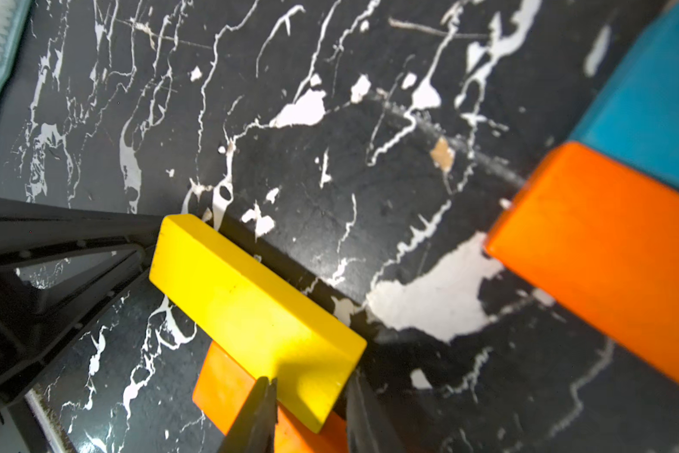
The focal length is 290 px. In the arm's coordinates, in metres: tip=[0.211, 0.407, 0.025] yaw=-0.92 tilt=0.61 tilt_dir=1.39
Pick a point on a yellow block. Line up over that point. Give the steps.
Yellow block: pixel (255, 317)
Where the gripper would land: (313, 390)
Offset right in the picture ≈ -0.015 m
Offset up in the picture ≈ 0.024 m
Picture right, in the arm's axes = (cos(yaw), sin(yaw)) = (cos(-0.92), sin(-0.92)) = (0.606, -0.796)
Picture up, in the arm's axes = (-sin(yaw), cos(yaw)) = (0.796, 0.606)
Move = offset right × picture right + offset up × picture up = -0.015 × (0.606, -0.796) + 0.024 × (0.796, 0.606) = (0.010, 0.026) m
Target = tip + move = (0.211, 0.407) + (0.010, 0.026) = (0.221, 0.433) m
Distance to move = √(0.010² + 0.026²) = 0.028 m
Already lined up (within 0.02 m)? 0.028 ≥ 0.02, so no
